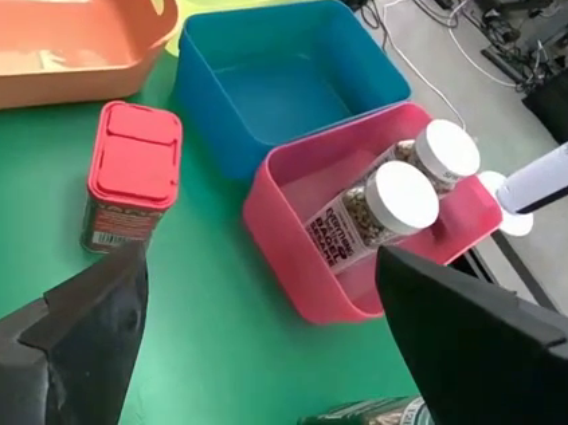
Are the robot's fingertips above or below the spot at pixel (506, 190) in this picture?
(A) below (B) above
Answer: A
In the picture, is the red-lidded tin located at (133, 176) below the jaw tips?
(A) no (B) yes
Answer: A
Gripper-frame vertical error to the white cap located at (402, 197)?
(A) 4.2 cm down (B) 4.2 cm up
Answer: A
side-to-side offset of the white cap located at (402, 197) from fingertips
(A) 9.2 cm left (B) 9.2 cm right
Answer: B
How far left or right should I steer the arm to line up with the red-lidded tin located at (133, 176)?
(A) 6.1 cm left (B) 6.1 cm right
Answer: A
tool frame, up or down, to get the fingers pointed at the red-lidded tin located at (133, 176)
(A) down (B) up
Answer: A
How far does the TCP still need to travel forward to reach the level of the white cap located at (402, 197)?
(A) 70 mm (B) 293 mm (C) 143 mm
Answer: C
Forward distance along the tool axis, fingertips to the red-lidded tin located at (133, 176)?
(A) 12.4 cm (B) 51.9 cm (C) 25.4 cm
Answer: A
